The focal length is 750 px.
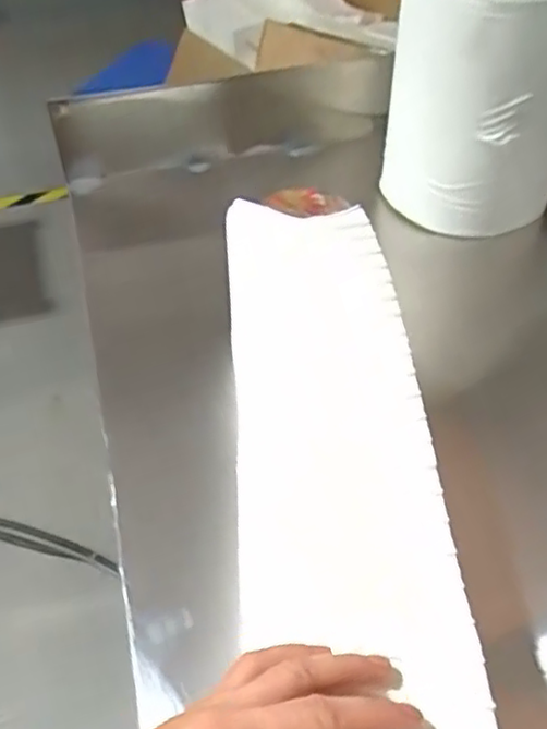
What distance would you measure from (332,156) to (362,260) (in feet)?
1.228

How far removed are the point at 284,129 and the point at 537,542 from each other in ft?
1.901

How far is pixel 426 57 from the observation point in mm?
690

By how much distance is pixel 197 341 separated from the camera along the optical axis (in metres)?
1.136

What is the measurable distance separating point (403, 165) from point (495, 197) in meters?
0.118

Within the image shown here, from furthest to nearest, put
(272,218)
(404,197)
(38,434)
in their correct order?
(38,434) > (404,197) > (272,218)

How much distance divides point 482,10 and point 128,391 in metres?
0.786

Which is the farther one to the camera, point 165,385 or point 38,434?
point 38,434

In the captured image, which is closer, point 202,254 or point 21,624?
point 202,254

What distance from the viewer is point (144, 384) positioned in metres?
1.197

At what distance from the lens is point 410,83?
73.5 cm

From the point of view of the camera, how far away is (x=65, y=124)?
0.779 metres

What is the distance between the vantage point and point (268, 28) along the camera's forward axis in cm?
159.6

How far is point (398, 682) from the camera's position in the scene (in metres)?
0.344

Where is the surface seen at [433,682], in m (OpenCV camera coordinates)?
(0.074, 0.149, 0.346)

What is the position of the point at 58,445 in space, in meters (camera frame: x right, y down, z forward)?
(-0.594, 0.223, 2.047)

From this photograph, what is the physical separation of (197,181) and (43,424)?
1.373 m

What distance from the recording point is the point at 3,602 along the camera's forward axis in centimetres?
152.4

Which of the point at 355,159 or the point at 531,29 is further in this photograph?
the point at 355,159

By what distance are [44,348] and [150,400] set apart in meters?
0.989

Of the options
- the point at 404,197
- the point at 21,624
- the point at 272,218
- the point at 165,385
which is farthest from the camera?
the point at 21,624

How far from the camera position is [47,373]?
2.092m

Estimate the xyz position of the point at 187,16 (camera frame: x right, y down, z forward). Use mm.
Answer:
(-255, -1033, 2243)
